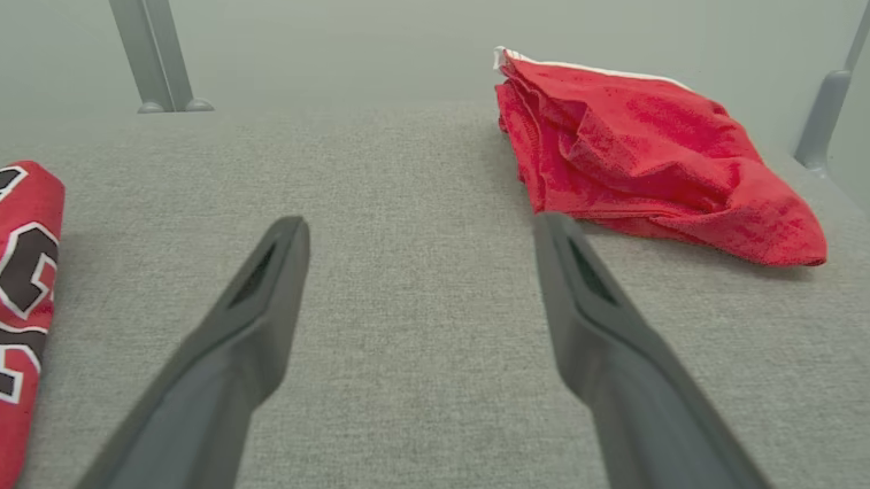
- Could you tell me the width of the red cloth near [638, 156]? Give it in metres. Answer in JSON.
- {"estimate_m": 0.150}
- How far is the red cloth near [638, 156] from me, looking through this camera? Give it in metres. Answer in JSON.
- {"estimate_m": 0.287}
